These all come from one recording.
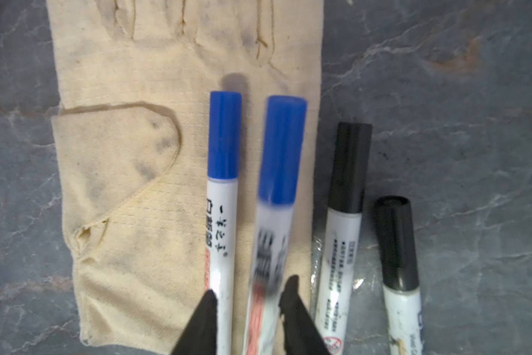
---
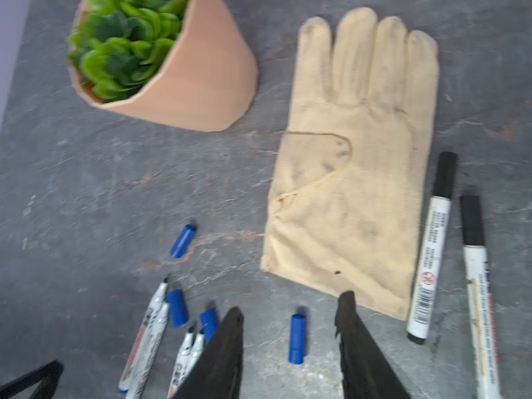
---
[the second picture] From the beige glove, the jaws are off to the left as seen in the photo.
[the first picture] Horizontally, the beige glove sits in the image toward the left.
